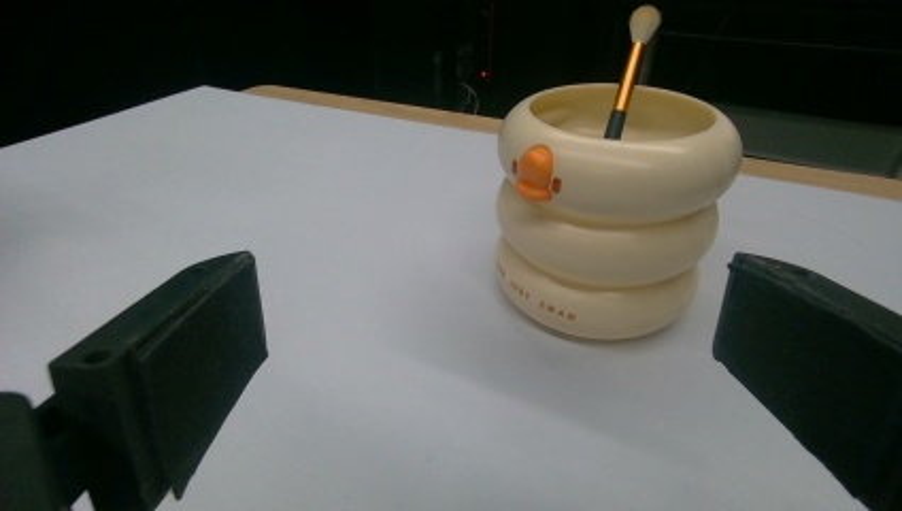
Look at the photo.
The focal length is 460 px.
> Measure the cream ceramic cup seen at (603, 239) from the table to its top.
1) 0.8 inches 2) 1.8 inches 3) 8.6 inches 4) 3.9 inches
4
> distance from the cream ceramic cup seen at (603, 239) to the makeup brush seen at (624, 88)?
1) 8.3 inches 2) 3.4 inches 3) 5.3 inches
2
